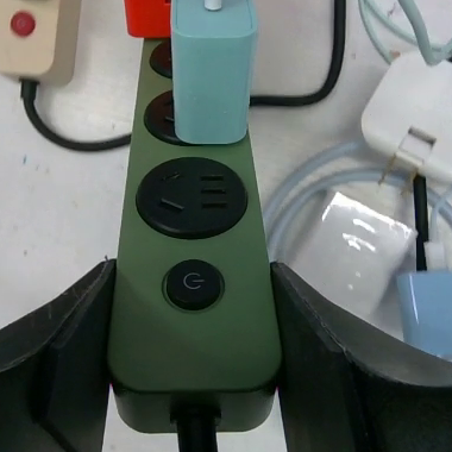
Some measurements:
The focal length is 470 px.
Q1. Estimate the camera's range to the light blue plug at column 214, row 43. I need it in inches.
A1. 5.8 in

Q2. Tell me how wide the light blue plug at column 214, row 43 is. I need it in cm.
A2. 2.6 cm

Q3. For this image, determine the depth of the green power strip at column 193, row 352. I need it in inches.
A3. 4.8 in

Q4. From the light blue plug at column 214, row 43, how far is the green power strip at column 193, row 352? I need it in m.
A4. 0.094 m

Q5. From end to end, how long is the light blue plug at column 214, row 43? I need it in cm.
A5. 4.4 cm

